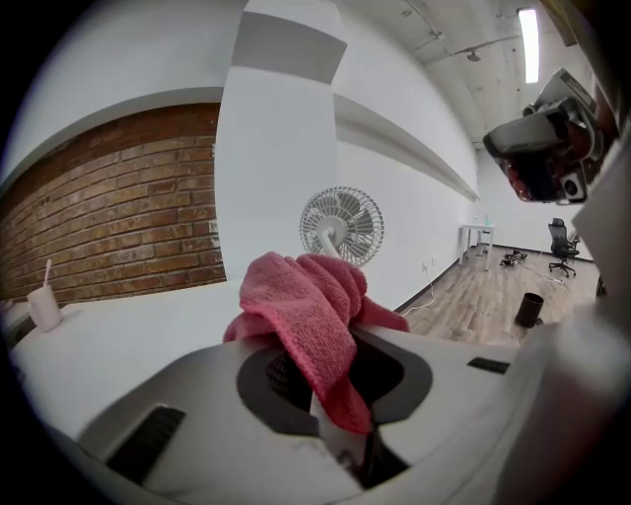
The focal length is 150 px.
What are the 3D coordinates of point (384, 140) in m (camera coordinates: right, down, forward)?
(0.403, -0.741, 0.861)

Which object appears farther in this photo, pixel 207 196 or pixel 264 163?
pixel 207 196

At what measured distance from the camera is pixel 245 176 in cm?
36.6

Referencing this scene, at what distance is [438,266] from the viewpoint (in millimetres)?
1596

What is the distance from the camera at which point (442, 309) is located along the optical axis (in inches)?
44.23

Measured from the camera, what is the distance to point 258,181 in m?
0.39

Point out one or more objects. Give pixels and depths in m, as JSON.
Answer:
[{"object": "bunched pink cloth", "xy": [305, 306], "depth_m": 0.080}]

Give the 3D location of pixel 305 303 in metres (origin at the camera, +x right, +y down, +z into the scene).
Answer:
(-0.012, 0.032, 0.082)

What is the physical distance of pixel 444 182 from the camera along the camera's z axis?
1.47 meters

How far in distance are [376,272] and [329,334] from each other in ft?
3.16

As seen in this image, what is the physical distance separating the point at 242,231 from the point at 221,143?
26.2cm

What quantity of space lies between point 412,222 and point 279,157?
3.721 ft

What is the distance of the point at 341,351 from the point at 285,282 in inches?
2.08

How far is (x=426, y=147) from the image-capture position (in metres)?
0.91

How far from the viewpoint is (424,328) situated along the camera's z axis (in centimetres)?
94.7

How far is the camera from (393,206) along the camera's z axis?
38.55 inches

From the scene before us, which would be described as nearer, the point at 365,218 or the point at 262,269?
the point at 262,269

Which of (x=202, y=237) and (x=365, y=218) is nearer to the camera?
(x=365, y=218)
